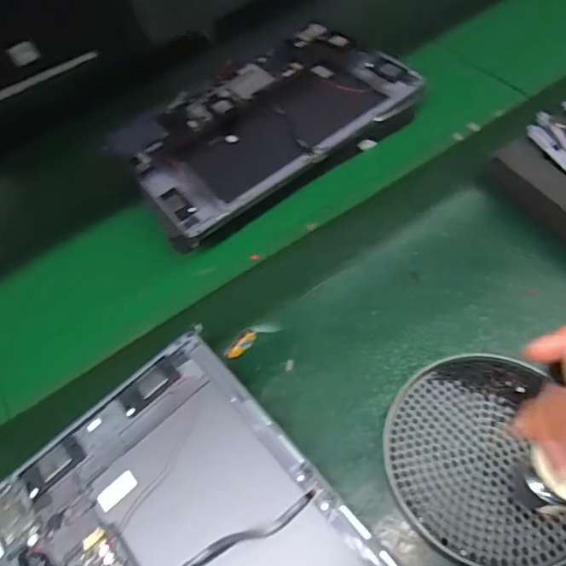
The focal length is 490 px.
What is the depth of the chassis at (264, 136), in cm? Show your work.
Endpoints: (145, 197), (393, 56)
Physical size ≈ 25.8 cm
Size in pixels = √((393 - 145)² + (197 - 56)²) = 285 px
Distance = focal length · physical size / size in pixels = 490 · 25.8 / 285 = 44.4 cm
